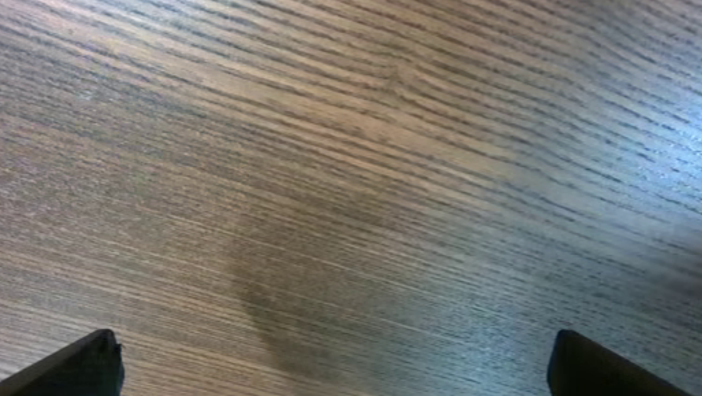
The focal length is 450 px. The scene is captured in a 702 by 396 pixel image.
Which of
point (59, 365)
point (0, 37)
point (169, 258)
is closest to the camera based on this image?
point (59, 365)

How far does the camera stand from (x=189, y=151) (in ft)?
0.39

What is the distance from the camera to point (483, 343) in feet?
0.48

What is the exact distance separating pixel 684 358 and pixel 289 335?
5.14 inches

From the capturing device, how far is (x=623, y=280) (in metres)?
0.14

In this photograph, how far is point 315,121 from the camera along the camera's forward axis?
114 millimetres

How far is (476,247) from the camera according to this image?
0.13 metres

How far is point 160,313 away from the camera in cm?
14.3

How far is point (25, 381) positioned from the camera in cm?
6.8

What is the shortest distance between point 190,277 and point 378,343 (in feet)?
0.21

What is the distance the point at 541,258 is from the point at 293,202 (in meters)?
0.07

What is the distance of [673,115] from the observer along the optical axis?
4.43 inches

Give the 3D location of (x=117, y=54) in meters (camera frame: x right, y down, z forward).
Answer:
(-0.058, -0.035, 0.107)

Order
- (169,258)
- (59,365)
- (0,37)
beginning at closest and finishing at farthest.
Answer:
(59,365)
(0,37)
(169,258)

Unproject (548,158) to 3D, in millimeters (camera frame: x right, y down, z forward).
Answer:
(52, -10, 118)

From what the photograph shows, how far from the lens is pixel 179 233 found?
130 mm

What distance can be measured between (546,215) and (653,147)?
0.103ft

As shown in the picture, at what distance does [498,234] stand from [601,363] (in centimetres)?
5.2

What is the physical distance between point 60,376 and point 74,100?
0.234 ft

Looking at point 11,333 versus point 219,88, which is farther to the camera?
point 11,333

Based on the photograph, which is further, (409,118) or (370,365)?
(370,365)

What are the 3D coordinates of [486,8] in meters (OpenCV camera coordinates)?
(0.031, -0.043, 0.102)
